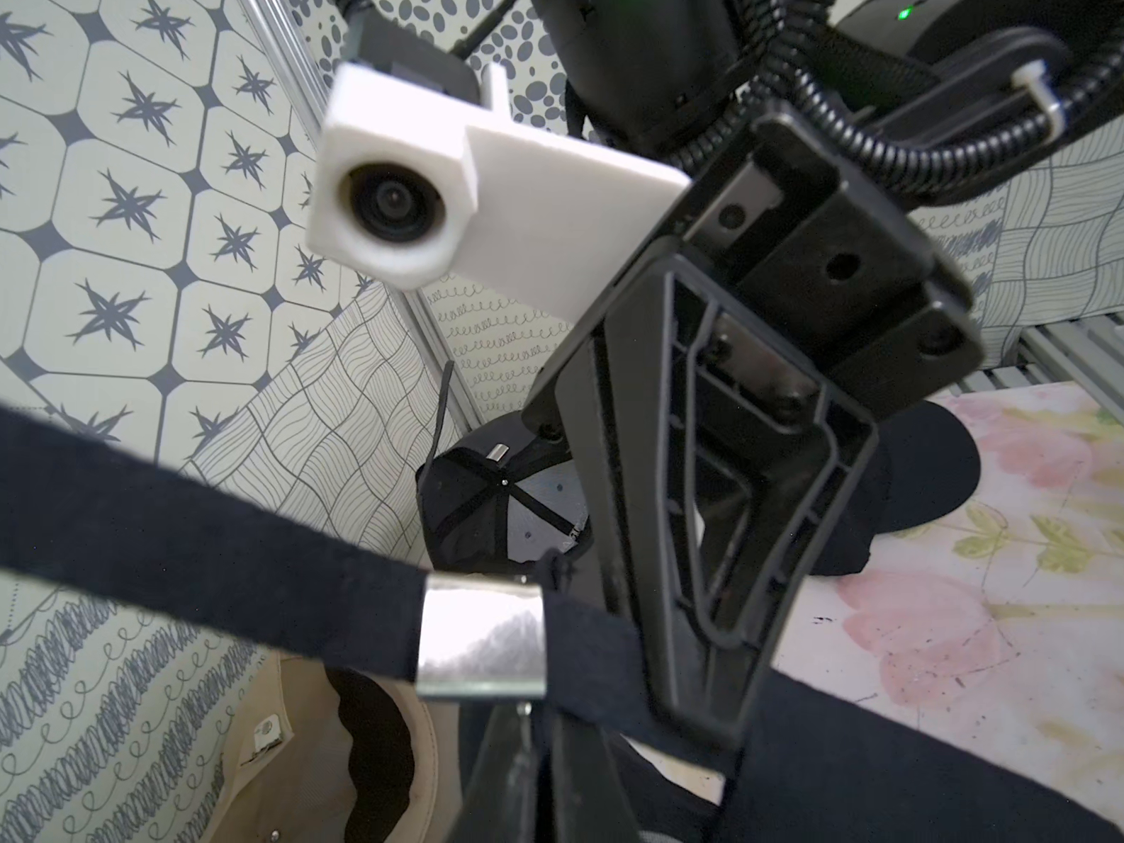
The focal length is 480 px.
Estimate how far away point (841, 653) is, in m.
0.366
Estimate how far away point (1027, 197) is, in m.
0.475
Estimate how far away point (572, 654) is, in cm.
7.4
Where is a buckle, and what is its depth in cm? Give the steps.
Position in the image: (481, 633)
Edge pixels: (420, 635), (546, 644)
Size in pixels = √((546 - 420)² + (644 - 635)²) = 126 px
Physical size ≈ 1.9 cm
Distance from the camera = focal length × physical size / size in pixels = 480 × 1.9 / 126 = 7.2 cm
